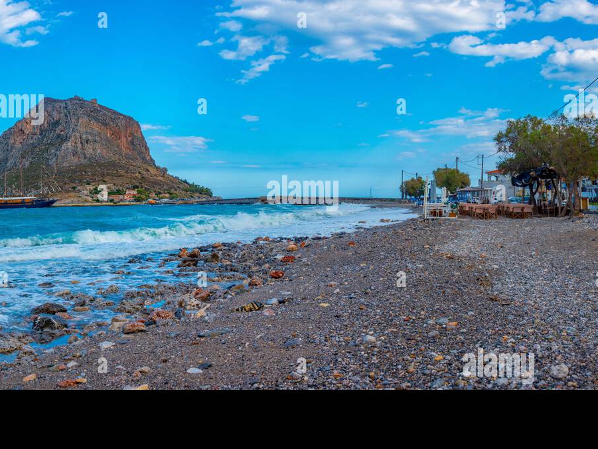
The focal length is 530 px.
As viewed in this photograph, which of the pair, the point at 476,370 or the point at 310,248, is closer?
the point at 476,370

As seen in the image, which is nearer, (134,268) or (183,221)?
(134,268)

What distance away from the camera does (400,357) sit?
6179 millimetres

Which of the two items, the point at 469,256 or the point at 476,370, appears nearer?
the point at 476,370

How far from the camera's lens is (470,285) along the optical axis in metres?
10.0

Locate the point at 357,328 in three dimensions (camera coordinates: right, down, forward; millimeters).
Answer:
(851, 1512, 7662)

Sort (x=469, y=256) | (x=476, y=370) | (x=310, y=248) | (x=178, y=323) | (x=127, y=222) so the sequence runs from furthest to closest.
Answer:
(x=127, y=222) > (x=310, y=248) > (x=469, y=256) > (x=178, y=323) > (x=476, y=370)

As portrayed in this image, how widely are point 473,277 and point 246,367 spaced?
243 inches

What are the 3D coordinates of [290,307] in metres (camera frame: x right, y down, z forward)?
(-0.16, 1.55, 9.82)

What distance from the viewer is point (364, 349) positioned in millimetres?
6569

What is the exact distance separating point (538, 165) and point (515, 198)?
33961 millimetres

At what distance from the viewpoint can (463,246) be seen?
16.9 meters

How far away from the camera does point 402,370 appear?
572cm

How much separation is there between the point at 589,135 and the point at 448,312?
2620 cm

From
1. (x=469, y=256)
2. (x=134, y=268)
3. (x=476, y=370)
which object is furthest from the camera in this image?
(x=134, y=268)

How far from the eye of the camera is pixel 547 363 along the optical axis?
222 inches

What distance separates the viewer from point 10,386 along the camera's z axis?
6.47m

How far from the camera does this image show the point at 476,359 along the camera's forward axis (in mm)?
5881

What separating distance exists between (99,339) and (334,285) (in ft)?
16.8

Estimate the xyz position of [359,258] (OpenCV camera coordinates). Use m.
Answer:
(1.89, 1.07, 16.47)

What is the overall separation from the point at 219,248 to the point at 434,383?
20113mm

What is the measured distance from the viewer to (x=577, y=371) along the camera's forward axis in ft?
17.7

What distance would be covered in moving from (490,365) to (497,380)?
439mm
